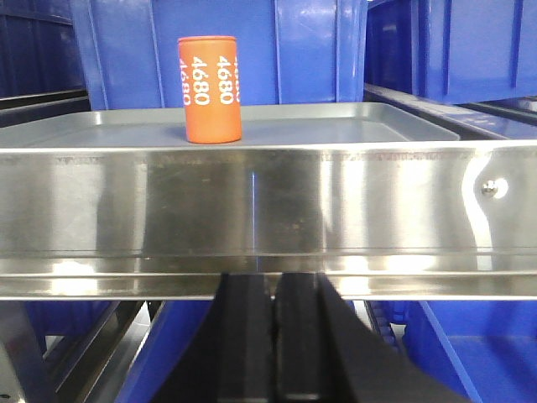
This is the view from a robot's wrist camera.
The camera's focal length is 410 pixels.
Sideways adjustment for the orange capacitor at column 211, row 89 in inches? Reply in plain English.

In the left-right direction, the orange capacitor at column 211, row 89 is displaced from the claw by 1.7 inches to the left.

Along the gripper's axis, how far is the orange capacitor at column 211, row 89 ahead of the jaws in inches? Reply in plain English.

Moving straight along its axis, the tool tip reaches the level of the orange capacitor at column 211, row 89 after 9.0 inches.

